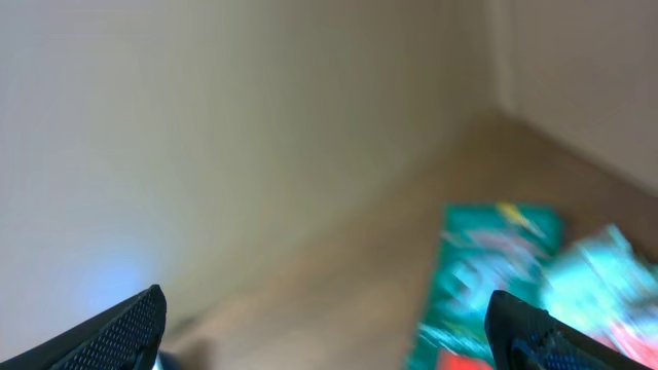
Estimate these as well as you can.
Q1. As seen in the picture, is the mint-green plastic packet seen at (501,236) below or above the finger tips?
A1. above

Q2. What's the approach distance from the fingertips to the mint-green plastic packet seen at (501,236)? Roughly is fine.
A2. 0.28m

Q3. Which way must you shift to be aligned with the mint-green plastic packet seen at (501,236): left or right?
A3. right

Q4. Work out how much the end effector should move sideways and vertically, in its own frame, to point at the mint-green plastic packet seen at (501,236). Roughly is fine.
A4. 0.22m to the right, 0.16m down

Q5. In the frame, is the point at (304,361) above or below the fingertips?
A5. below

